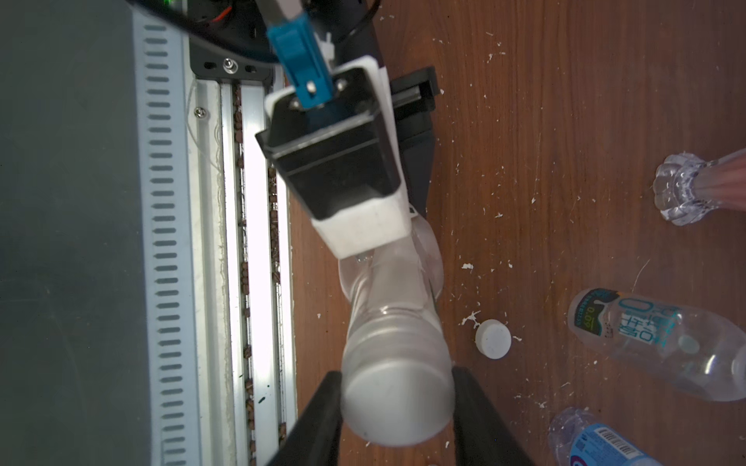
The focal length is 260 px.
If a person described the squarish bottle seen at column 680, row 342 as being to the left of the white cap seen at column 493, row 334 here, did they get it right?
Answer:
No.
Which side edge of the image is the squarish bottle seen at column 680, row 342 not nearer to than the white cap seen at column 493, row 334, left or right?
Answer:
Left.
